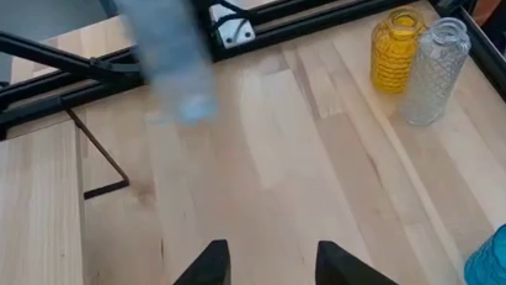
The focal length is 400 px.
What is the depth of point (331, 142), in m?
0.540
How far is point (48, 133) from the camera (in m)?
0.438
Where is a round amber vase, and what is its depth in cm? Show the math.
Location: (398, 31)
Endpoints: (379, 88), (406, 9)
Span in the image = √((406 − 379)² + (88 − 9)²) = 83 px
True span ≈ 10.2 cm
Distance from the camera = focal length × true span ÷ span in the image = 400 × 10.2 ÷ 83 = 49.2 cm
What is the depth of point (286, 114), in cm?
57.5
